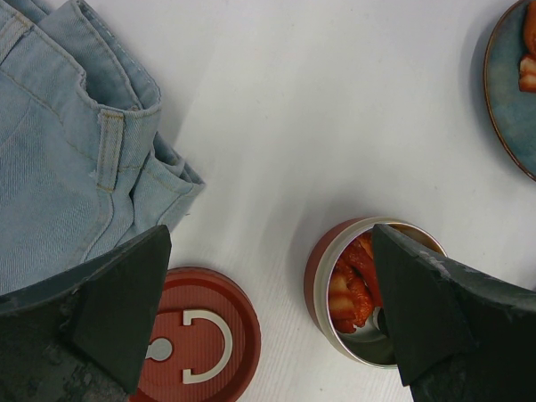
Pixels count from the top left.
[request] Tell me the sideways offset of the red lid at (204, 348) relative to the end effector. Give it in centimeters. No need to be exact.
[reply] That's 5 cm left.
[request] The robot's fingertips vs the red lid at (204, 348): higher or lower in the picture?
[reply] The robot's fingertips are higher in the picture.
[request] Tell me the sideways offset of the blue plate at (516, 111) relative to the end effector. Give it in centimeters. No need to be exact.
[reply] That's 25 cm right.
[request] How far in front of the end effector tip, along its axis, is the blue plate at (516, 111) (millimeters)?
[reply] 202 mm.
